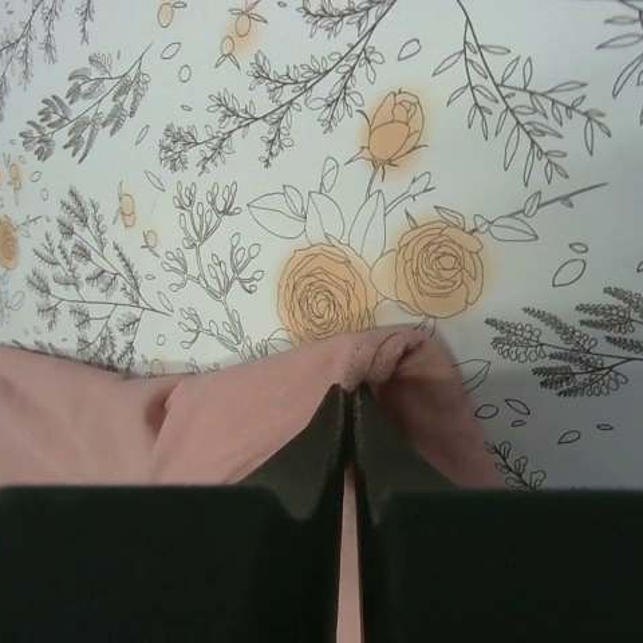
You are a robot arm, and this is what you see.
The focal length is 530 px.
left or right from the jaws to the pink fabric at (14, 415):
left
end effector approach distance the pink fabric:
0.06 metres
